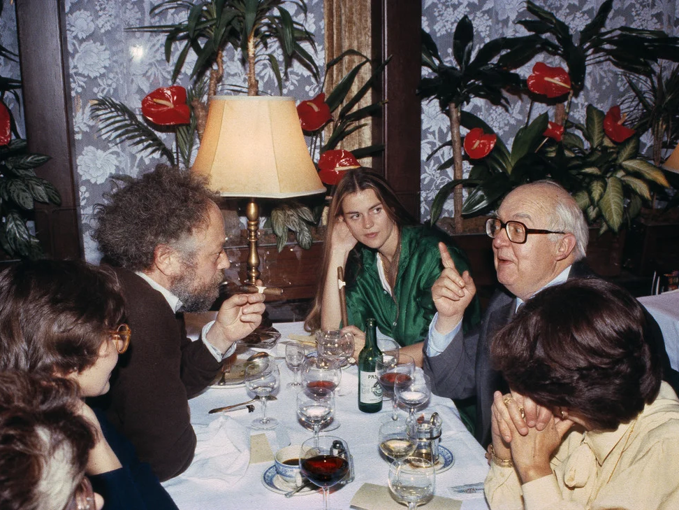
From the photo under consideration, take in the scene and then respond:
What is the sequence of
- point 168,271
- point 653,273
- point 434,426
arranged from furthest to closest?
point 653,273, point 168,271, point 434,426

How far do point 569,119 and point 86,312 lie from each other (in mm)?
4136

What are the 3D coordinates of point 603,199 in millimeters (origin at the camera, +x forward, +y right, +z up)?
(3963, 1758, 371)

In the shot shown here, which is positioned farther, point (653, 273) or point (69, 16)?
point (653, 273)

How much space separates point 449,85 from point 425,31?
468mm

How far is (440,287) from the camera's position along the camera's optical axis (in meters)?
2.03

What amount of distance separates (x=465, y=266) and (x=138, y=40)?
2.62 m

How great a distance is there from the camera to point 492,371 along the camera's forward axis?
205 cm

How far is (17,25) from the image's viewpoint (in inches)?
138

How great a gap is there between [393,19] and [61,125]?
218cm

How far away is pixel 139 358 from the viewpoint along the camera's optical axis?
152 centimetres

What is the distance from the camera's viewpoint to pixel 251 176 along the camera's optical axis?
7.57 ft

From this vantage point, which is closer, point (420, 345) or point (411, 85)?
point (420, 345)

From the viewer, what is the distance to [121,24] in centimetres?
377

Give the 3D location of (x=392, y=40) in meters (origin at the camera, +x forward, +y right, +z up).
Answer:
(3.88, 0.34, 1.40)

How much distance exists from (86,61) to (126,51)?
25 centimetres

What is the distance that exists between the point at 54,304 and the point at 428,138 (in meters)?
3.45

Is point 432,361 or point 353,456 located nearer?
point 353,456

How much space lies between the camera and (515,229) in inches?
79.1

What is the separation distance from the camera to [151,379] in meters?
1.52

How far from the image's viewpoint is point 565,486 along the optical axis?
138 cm

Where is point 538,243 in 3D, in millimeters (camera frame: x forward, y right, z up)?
(1975, 659, 39)

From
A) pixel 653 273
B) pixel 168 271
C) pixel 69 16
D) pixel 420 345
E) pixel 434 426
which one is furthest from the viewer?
pixel 653 273
